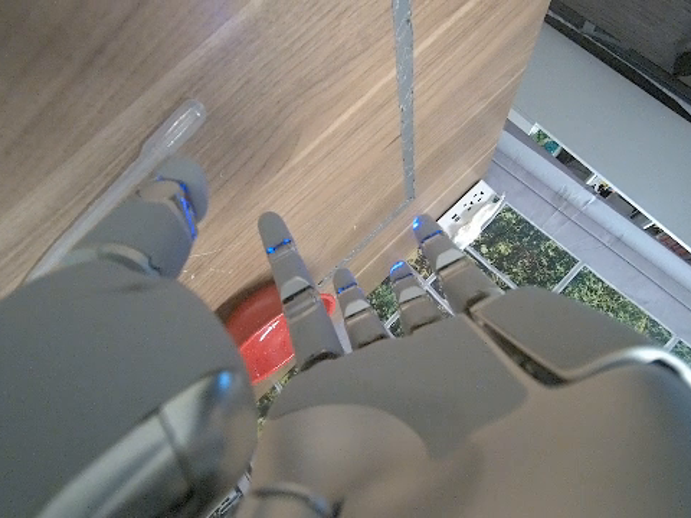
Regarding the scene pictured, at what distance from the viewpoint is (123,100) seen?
0.529 ft

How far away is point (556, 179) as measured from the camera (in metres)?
0.643

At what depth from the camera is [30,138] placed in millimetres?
150

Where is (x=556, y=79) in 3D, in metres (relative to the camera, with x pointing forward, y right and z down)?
(1.464, 0.994, -0.773)

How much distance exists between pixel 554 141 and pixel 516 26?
4.507 ft

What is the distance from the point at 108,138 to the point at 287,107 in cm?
10.3

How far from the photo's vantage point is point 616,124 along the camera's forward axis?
1.352 m

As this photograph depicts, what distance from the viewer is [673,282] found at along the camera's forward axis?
56.8 centimetres

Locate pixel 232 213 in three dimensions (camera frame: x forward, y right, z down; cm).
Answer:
(26.2, -8.8, -3.3)

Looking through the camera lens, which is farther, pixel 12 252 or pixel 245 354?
pixel 245 354

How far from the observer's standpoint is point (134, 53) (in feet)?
0.498

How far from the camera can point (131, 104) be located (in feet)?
0.540

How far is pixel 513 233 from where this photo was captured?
702 mm

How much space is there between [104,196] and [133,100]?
52 millimetres

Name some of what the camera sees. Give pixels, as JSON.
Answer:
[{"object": "bowl", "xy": [262, 343]}, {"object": "clear pipette", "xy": [143, 164]}]

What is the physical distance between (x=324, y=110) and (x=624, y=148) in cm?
166.8

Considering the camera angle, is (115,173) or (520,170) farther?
(520,170)
